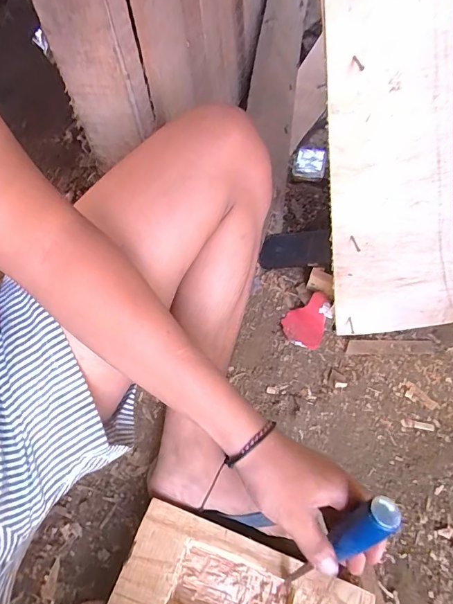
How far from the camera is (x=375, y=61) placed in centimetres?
39.6

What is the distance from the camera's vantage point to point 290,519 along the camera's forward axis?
287mm

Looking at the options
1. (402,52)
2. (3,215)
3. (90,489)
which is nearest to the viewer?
(3,215)

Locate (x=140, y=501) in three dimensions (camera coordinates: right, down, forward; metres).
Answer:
(-0.117, 0.272, 0.529)

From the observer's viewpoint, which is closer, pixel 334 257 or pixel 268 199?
pixel 268 199

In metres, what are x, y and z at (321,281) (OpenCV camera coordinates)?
(0.157, -0.033, 0.685)

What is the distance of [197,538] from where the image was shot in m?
0.445

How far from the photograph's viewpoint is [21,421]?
0.322m

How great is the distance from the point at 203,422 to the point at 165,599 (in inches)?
9.69

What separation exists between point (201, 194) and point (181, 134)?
6.3cm

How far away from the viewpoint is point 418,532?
510 millimetres

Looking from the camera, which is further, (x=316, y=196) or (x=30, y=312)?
(x=316, y=196)

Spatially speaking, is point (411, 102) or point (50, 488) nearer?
point (50, 488)

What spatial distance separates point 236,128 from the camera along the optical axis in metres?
0.363

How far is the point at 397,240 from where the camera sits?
0.534 meters

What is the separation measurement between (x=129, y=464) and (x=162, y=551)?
141 mm

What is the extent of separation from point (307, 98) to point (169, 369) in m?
0.912

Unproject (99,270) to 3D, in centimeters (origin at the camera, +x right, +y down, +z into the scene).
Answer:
(-9.2, -2.2, 28.5)

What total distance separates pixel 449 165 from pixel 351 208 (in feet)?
0.358

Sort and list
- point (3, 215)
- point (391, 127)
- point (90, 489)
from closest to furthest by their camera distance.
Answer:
1. point (3, 215)
2. point (391, 127)
3. point (90, 489)

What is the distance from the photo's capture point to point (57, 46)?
1.582ft

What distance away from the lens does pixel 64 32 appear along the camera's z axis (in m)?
0.468

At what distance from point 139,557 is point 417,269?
50.2 centimetres
